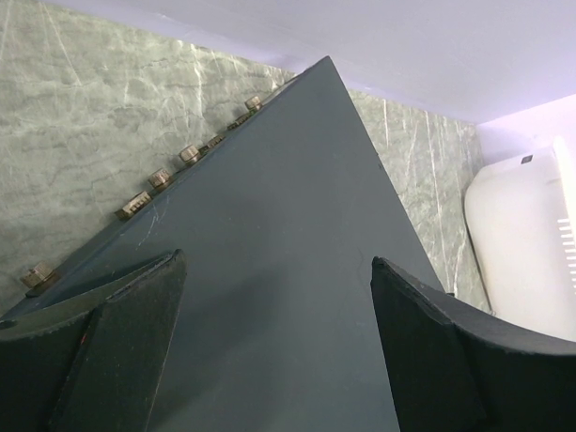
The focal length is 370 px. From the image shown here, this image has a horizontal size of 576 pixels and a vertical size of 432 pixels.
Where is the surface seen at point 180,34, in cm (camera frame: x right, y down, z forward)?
(-6.9, -11.7, 23.6)

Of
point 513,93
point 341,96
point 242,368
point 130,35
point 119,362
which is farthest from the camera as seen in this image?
point 513,93

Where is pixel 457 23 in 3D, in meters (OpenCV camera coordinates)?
(0.151, -0.172, 0.326)

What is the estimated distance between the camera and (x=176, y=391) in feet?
0.487

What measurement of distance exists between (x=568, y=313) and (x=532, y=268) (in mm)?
83

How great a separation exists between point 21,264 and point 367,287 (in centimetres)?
20.6

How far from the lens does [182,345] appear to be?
155 mm

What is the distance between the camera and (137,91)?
0.670 ft

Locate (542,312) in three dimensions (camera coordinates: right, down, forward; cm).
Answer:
(40.9, 15.5, 58.0)

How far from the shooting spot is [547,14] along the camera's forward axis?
0.348m

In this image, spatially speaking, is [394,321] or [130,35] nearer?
[394,321]

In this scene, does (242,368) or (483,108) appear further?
(483,108)

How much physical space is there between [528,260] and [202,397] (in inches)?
22.80

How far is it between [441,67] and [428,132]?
0.483 ft

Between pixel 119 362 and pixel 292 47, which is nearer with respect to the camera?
pixel 119 362

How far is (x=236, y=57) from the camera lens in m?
0.268

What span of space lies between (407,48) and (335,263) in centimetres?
23.8

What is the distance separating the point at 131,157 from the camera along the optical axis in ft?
0.639

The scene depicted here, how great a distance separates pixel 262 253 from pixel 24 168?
0.115 meters

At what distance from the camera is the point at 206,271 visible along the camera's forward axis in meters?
0.170

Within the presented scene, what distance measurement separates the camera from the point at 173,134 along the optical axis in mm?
217

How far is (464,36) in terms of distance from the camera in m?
0.354

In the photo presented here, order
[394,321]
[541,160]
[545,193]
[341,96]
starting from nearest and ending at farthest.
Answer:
[394,321] < [341,96] < [545,193] < [541,160]
